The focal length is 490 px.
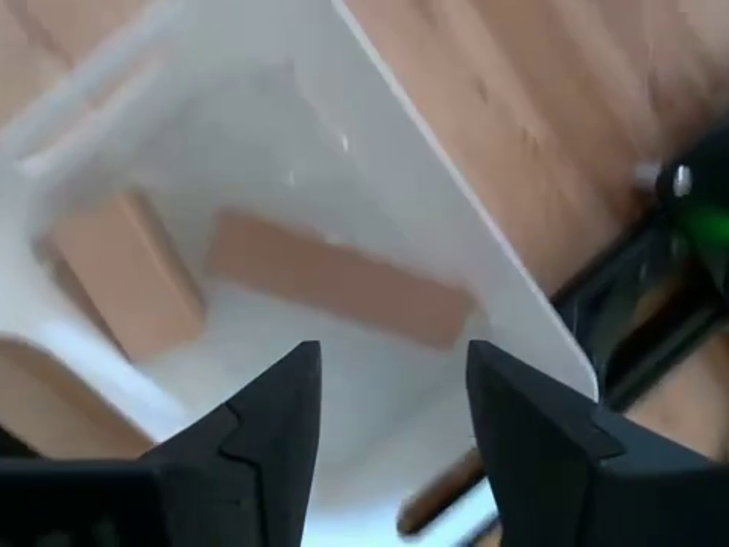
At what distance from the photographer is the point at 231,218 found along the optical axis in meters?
0.219

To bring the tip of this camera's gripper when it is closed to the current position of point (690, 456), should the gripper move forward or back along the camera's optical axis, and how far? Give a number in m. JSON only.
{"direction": "back", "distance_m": 0.049}

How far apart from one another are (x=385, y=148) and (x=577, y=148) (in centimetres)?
10.2

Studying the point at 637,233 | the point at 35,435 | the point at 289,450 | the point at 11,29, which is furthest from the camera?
the point at 637,233

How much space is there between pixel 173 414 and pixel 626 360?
235 millimetres

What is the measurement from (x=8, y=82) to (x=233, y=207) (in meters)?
0.097

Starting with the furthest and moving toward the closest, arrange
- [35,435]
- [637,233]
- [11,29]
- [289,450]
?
[637,233]
[35,435]
[11,29]
[289,450]

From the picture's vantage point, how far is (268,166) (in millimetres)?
217

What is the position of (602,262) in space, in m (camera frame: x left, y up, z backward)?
(-0.125, 0.006, -0.260)

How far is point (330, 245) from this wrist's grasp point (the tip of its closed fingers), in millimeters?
129

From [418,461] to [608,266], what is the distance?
139 mm

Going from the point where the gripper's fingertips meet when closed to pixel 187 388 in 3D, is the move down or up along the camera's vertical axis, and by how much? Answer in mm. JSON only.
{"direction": "down", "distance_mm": 36}

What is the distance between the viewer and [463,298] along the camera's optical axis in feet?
0.835

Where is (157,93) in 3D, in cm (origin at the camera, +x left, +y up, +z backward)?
(8.6, 7.4, -19.9)

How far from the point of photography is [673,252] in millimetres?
248

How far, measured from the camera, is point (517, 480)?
8.0 centimetres

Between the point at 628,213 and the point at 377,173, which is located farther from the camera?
the point at 628,213

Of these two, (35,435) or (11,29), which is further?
(35,435)

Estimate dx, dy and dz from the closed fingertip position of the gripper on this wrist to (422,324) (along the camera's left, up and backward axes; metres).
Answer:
(-0.022, -0.007, -0.142)

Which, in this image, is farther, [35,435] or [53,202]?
[35,435]

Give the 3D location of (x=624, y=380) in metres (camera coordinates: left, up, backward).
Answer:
(-0.139, -0.057, -0.265)

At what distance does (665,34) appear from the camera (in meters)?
0.247

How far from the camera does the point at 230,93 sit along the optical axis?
0.206 meters

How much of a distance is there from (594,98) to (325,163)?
140 mm

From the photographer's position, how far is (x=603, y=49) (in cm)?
24.2

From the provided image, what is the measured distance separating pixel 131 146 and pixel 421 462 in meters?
0.204

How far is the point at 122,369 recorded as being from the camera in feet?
0.673
